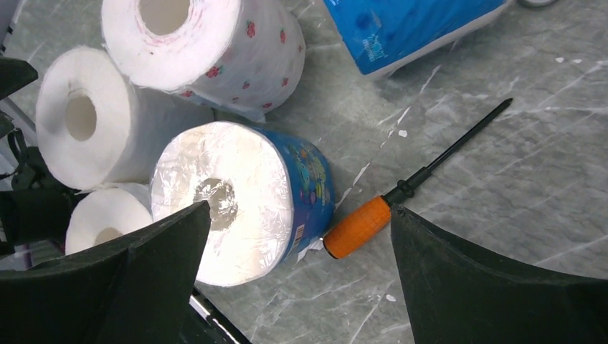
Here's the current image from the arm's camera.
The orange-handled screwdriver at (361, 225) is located 11.5 centimeters from the end effector's fingertips.
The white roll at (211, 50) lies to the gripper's left.
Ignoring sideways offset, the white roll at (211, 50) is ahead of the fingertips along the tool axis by 9.4 centimeters.
